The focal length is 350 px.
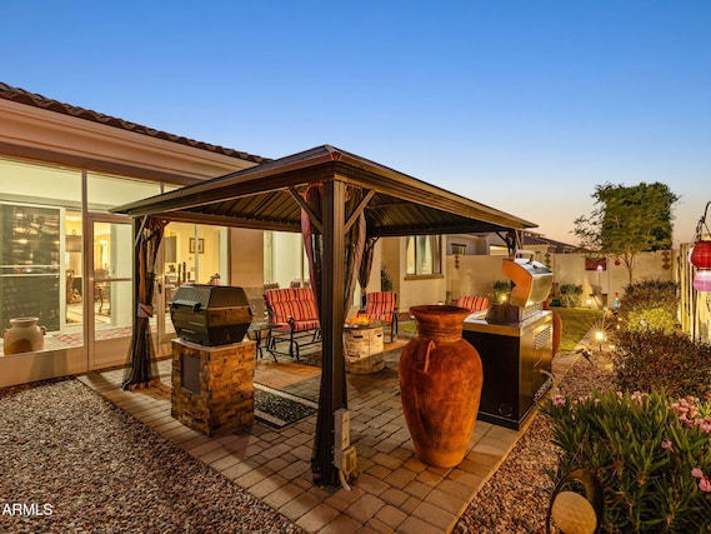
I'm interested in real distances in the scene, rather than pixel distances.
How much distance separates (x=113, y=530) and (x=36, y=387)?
13.0 feet

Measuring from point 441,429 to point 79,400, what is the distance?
4495mm

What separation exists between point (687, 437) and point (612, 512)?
47cm

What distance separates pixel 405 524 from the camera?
2270 millimetres

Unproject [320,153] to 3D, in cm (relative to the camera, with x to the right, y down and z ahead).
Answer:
(-26, -86, 270)

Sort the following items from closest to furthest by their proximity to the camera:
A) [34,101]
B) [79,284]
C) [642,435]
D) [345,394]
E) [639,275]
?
[642,435], [345,394], [34,101], [79,284], [639,275]

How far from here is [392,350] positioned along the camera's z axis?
7.03 m

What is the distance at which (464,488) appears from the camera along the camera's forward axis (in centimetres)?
264

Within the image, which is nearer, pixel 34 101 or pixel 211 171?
pixel 34 101

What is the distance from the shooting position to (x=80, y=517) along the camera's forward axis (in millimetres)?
2405

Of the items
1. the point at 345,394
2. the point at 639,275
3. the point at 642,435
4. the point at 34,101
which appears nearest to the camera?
the point at 642,435

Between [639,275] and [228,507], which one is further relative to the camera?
[639,275]

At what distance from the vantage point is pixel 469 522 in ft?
7.55

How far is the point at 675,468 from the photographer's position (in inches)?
57.9

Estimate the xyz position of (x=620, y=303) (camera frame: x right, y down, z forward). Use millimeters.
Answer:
(7048, 962, 9291)

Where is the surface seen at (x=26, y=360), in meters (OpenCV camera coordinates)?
(-4.68, 1.33, 5.15)

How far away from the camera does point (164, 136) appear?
19.9ft

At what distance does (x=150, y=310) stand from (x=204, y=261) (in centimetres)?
250

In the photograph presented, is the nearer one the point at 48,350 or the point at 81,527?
the point at 81,527

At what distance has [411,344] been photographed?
2.99 metres

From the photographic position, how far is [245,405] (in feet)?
12.4

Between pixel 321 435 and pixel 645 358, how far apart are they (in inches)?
133

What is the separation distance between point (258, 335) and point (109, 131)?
4163 mm
